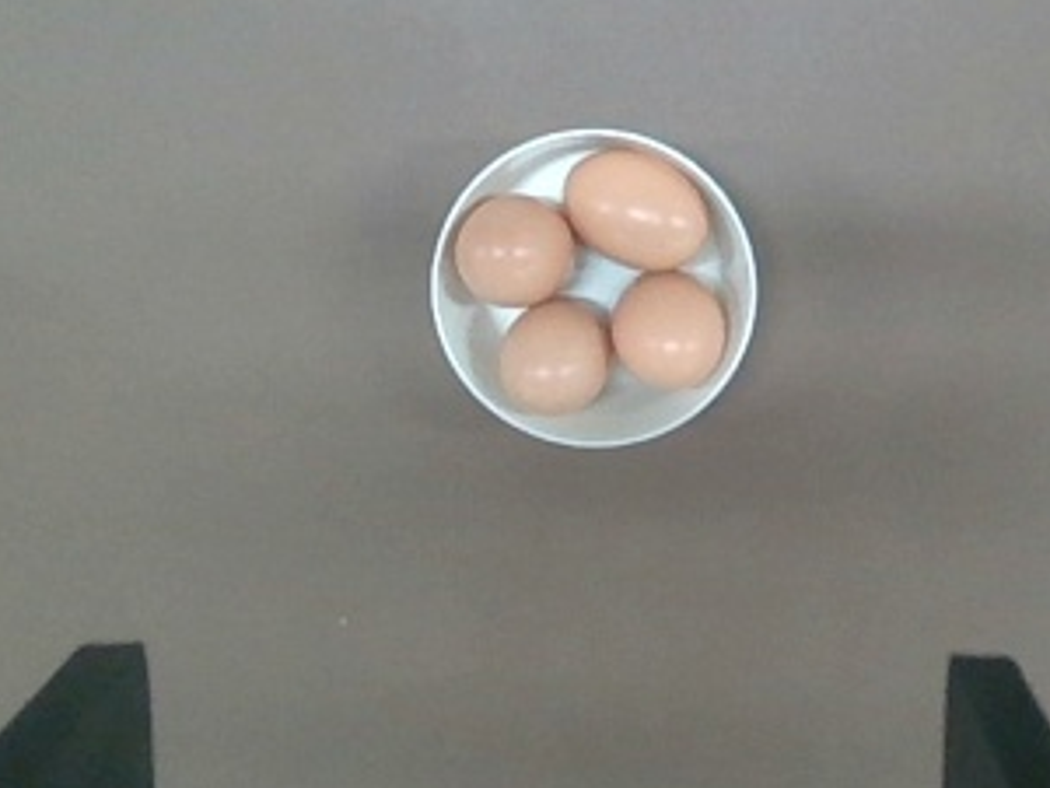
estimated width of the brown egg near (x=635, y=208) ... 5.5 cm
